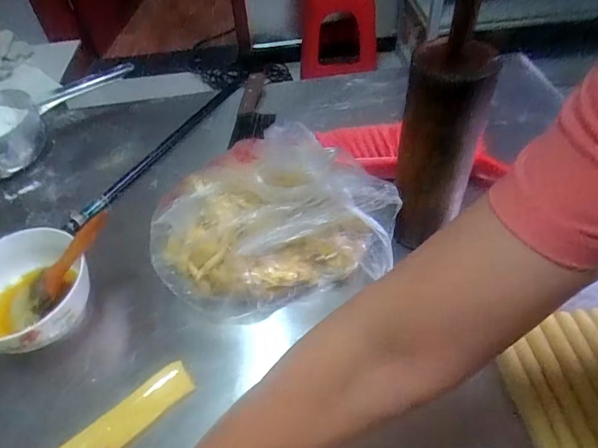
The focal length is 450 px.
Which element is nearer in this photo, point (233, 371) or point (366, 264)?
point (233, 371)

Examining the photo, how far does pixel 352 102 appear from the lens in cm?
82.9

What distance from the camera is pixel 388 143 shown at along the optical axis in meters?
0.657

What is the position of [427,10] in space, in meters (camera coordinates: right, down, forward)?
(0.636, -1.061, 2.280)

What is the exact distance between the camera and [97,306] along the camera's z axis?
53.8cm

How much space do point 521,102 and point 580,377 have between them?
1.454 ft

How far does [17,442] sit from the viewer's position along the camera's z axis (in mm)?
445

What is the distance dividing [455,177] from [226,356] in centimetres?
32.0

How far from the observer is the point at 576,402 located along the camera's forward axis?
453 millimetres

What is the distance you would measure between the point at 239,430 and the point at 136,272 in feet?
1.207

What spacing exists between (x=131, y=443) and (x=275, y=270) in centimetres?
22.3

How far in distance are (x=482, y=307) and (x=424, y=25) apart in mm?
2376

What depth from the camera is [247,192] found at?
0.539 metres

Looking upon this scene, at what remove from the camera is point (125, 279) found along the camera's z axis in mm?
586

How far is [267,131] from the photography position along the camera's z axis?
1.875ft

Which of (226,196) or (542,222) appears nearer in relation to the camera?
(542,222)

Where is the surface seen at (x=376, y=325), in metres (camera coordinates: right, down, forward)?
(0.044, 0.058, 0.262)

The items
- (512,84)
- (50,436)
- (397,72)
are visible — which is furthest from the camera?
(397,72)

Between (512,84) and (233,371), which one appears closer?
(233,371)

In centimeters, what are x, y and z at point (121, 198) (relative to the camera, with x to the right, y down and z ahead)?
(-26.5, -3.8, 65.9)

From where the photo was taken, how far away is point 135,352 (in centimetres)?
50.3

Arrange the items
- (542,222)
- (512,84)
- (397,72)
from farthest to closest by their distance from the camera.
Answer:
(397,72) → (512,84) → (542,222)

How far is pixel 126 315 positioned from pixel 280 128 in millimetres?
301
